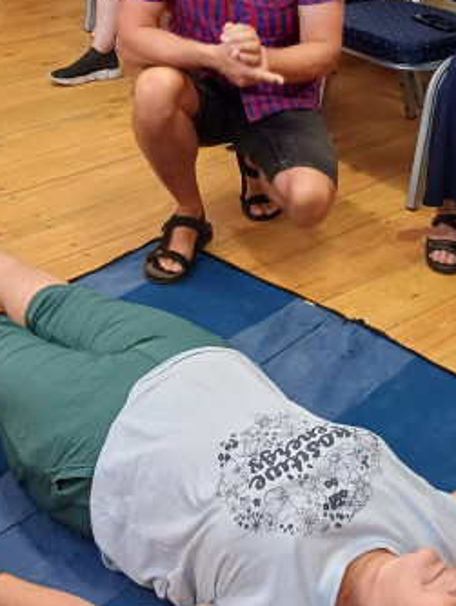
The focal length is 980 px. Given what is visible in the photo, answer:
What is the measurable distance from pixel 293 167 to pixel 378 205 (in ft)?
1.91

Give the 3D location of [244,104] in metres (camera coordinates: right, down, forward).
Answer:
(0.04, -0.49, 2.38)

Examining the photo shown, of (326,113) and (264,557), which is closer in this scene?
(264,557)

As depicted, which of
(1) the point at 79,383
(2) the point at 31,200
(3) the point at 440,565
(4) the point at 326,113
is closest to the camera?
(3) the point at 440,565

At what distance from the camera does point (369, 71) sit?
12.0ft

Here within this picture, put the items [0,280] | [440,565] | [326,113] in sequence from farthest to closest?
[326,113] → [0,280] → [440,565]

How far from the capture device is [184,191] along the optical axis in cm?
247

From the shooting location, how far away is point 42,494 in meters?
1.68

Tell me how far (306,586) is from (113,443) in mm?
380

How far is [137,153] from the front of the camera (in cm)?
304

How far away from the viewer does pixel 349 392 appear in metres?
2.06

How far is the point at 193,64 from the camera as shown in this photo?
222 cm

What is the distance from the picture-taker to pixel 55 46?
3.83m

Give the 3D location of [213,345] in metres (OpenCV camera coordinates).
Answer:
(-0.02, 0.07, 1.73)

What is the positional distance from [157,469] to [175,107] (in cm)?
105

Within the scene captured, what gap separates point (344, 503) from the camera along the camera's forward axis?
141 cm

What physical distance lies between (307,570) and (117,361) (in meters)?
0.51

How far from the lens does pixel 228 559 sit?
1.41 metres

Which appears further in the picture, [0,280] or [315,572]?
[0,280]

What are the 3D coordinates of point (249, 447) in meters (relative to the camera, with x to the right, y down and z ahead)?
(0.03, 0.20, 1.47)

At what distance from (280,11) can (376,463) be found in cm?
120

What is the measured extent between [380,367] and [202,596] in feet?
2.64
